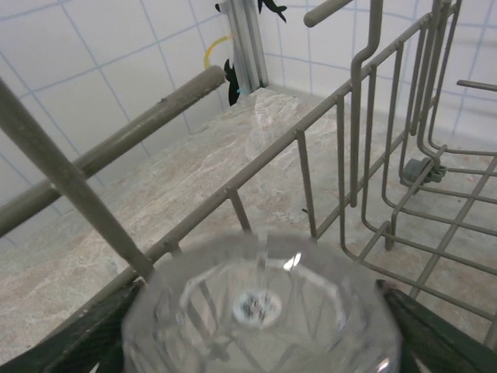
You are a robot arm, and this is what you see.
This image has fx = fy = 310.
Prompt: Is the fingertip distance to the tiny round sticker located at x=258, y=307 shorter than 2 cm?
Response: yes

